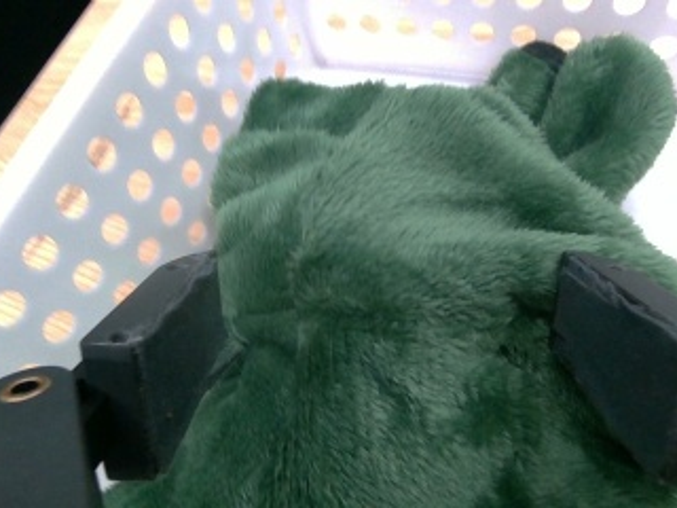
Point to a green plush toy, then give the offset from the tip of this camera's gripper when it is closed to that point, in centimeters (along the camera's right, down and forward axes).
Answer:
(411,191), offset (0.6, -2.1, -0.2)

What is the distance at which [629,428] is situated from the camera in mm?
72

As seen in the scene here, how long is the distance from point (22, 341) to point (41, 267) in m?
0.02

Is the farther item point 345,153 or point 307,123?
point 307,123

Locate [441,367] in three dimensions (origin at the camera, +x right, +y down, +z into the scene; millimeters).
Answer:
(22, 25, 99)

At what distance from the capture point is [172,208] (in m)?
0.15

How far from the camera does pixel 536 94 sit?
0.15 meters

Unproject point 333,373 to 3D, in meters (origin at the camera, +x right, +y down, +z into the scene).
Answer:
(-0.001, 0.026, 0.101)

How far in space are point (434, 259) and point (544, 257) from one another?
2.3cm

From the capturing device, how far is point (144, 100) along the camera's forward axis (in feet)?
0.43

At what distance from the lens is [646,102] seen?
0.13 m

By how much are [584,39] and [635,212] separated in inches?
2.40

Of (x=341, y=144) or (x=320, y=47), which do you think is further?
(x=320, y=47)

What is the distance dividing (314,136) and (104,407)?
7.3 cm

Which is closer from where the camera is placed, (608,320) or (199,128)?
(608,320)

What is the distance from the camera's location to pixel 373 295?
10.1 centimetres

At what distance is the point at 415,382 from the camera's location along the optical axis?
0.10 m

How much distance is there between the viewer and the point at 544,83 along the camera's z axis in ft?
0.48
